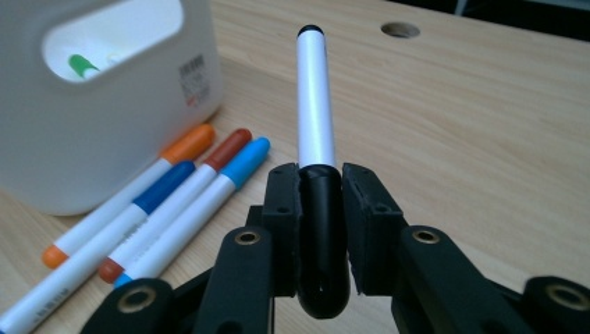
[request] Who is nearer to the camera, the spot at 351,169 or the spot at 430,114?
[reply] the spot at 351,169
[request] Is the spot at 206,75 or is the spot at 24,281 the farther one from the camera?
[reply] the spot at 206,75
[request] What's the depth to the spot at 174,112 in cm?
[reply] approximately 21.3 cm
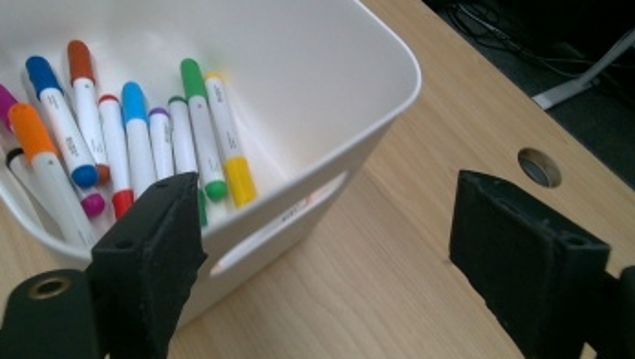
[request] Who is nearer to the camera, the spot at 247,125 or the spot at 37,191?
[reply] the spot at 37,191
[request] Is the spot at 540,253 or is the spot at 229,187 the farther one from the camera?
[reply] the spot at 229,187
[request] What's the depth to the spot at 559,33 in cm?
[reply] approximately 169.4 cm
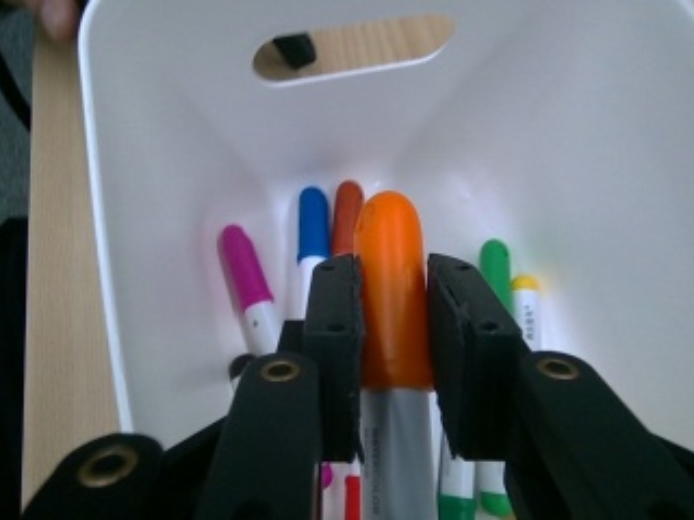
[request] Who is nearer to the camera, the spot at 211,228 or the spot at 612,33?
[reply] the spot at 612,33
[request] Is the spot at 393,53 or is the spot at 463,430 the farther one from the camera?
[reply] the spot at 393,53
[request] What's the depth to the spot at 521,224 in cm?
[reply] approximately 25.7 cm
